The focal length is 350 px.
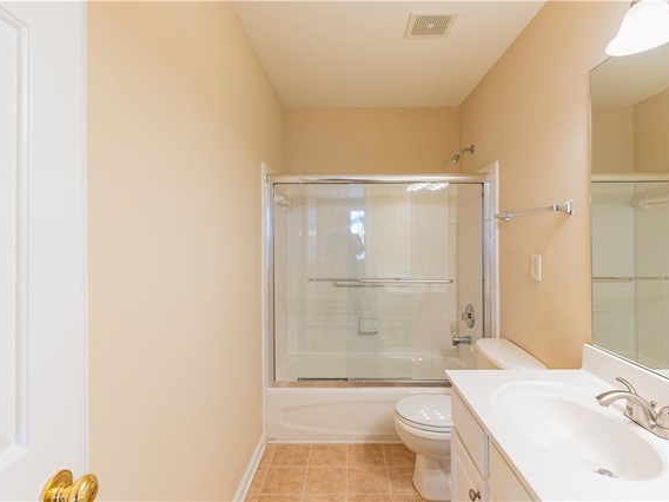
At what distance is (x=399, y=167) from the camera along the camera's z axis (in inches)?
118

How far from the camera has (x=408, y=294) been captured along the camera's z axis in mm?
2651

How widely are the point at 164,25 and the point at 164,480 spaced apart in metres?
1.36

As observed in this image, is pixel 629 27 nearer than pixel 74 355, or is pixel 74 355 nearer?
pixel 74 355

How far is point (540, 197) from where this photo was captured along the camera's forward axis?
5.36 ft

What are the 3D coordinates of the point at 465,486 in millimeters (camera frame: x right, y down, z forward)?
(430, 767, 1114)

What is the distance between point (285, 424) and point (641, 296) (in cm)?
202

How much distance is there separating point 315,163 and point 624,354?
2478 millimetres

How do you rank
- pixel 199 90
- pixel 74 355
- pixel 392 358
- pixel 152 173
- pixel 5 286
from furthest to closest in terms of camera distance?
pixel 392 358, pixel 199 90, pixel 152 173, pixel 74 355, pixel 5 286

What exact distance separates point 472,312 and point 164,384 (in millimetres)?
1971

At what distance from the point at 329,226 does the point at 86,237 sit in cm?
198

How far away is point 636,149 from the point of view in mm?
1115

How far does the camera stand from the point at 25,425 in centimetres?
50

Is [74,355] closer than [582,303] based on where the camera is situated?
Yes

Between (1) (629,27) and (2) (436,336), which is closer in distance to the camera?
(1) (629,27)

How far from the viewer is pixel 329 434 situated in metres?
2.24

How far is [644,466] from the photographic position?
83 cm

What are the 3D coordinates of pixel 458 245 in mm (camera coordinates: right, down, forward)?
(932, -40, 2552)

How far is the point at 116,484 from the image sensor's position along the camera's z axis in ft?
2.76

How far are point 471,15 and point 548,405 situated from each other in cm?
178

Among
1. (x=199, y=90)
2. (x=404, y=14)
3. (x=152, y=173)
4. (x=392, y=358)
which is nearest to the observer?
(x=152, y=173)

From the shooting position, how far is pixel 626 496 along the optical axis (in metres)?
0.64

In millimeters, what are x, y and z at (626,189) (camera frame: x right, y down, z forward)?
(1012, -215, 1163)
